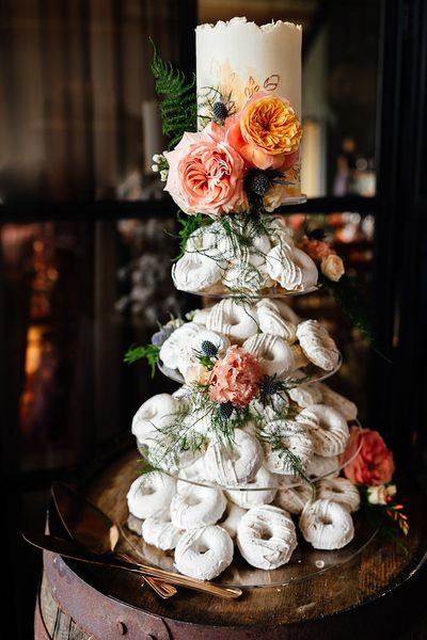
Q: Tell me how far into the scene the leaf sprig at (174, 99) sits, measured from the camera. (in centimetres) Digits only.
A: 130.9
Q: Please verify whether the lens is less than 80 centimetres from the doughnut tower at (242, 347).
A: No
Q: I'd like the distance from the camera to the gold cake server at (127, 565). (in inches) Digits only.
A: 52.0
